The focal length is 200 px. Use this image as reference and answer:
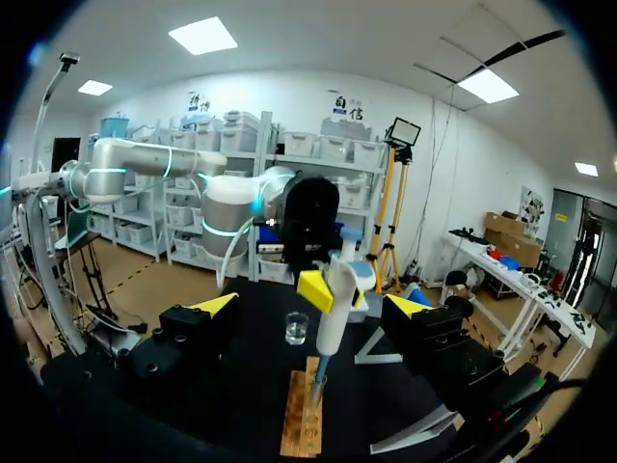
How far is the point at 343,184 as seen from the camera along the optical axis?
5.790 feet

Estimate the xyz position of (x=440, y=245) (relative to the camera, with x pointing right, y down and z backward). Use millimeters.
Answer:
(1822, 289, -2496)

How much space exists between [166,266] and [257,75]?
106.08 inches

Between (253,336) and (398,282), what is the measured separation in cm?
216.7

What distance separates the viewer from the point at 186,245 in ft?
6.791

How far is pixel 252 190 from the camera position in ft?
1.208

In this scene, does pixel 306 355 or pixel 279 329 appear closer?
pixel 306 355

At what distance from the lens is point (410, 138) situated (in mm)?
1527

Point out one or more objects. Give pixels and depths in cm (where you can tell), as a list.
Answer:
- rack [301, 424]
- pipette [335, 313]: 17.3 cm
- test tube [317, 387]: 23.0 cm

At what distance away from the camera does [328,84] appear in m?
2.067

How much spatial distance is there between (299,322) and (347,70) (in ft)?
8.667

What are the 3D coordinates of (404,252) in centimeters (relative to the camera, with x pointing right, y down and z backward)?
(123.2, 36.2, -252.7)

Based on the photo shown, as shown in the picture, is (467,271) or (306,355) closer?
(306,355)

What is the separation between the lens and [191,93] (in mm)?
2060

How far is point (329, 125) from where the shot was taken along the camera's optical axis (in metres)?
2.183

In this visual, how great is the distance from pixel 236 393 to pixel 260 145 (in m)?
1.847

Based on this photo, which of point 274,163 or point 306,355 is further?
point 274,163

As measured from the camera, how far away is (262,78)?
6.716 feet
